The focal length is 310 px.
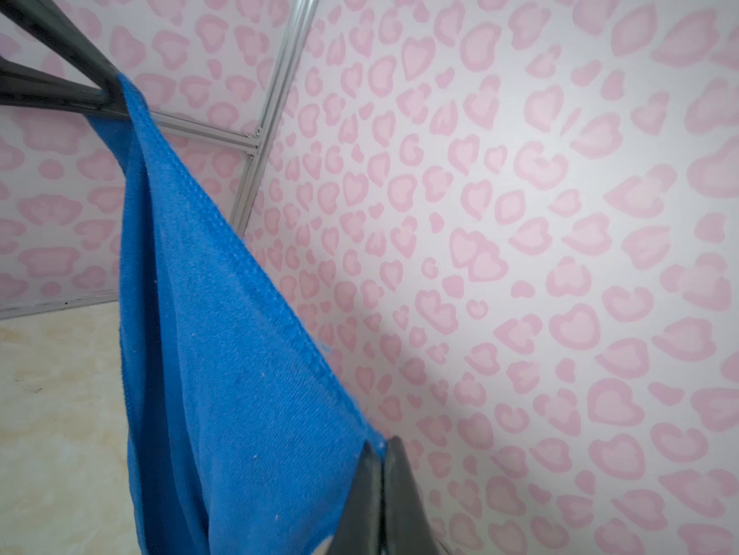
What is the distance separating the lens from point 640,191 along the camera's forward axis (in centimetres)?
42.9

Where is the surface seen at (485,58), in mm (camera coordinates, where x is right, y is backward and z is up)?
(197, -521, 348)

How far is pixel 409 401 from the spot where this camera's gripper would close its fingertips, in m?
0.626

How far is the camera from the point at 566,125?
1.537ft

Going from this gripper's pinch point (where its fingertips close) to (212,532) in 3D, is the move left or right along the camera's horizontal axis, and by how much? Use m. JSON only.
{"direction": "left", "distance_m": 0.080}

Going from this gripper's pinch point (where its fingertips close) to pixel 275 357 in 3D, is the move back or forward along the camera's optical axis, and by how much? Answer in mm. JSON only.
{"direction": "forward", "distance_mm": 19}

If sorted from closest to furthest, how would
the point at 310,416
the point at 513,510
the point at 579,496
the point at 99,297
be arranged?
the point at 310,416 < the point at 579,496 < the point at 513,510 < the point at 99,297

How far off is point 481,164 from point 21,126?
771 mm

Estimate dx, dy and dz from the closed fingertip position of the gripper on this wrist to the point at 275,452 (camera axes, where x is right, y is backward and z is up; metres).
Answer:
(-0.037, -0.024, -0.011)

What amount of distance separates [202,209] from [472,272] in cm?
51.5

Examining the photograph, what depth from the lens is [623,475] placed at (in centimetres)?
46.9

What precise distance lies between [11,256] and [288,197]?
0.540 m

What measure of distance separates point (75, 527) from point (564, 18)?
0.977 m

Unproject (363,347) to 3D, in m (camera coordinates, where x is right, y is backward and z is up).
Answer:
(-0.012, -0.733, -0.154)

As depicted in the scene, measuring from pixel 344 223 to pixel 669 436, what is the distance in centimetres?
66.3

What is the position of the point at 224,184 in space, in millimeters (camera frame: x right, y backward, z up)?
(-381, -834, 228)

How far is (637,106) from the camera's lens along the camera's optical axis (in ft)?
1.379

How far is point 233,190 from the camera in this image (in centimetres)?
86.7

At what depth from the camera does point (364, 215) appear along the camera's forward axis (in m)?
0.694

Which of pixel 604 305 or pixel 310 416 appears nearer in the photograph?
pixel 310 416

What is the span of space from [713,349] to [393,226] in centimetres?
52.1

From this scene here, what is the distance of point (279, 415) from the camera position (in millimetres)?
114

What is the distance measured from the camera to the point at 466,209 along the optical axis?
56.9 centimetres

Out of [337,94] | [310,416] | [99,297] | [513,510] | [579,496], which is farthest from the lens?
[99,297]

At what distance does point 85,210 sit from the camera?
0.660m

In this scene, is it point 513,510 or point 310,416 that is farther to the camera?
point 513,510

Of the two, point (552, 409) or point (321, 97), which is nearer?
point (552, 409)
